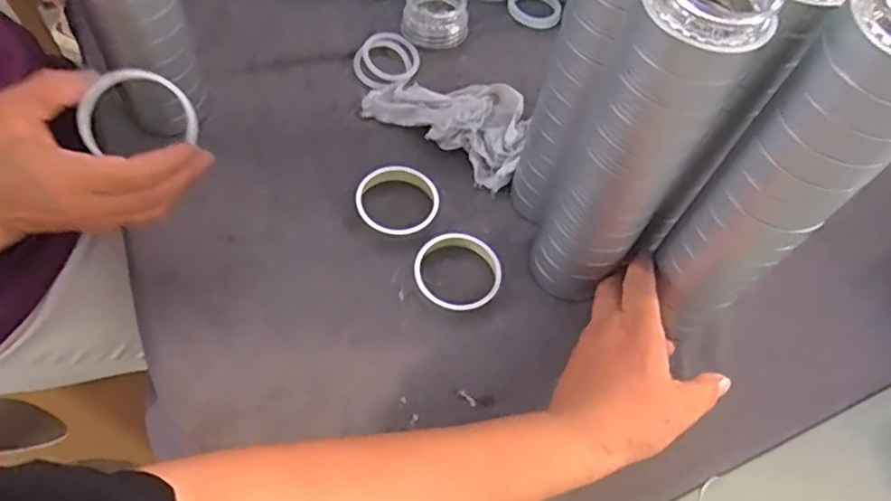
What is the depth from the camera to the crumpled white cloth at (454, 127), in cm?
56.5
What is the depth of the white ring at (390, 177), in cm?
52.4
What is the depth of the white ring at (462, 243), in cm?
49.9
